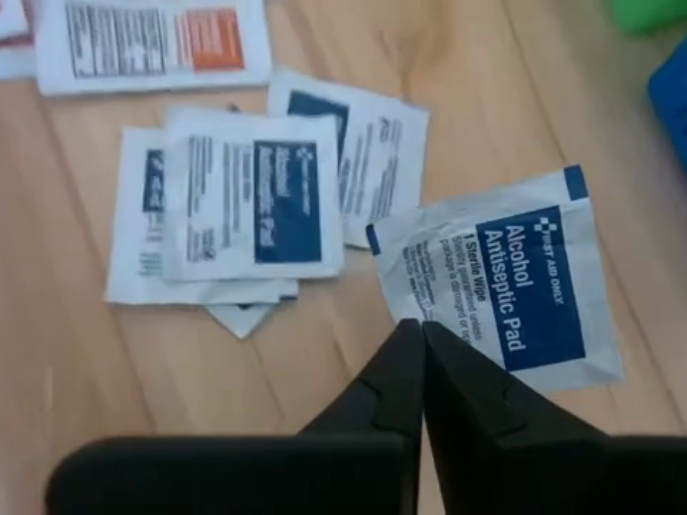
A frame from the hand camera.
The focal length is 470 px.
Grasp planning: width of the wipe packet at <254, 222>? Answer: 47 mm
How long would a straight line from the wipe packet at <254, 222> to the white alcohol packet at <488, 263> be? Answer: 67 mm
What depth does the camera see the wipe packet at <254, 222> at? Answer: 133 mm
